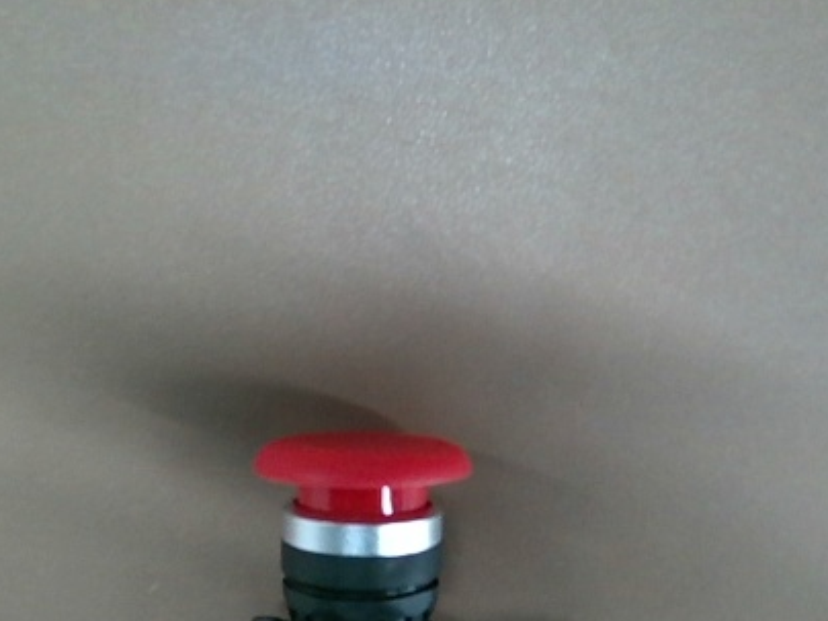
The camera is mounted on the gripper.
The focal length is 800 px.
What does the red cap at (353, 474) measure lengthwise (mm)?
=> 34 millimetres.
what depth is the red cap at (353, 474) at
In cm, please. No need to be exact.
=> Its depth is about 13 centimetres.
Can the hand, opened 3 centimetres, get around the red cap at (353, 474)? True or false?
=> true
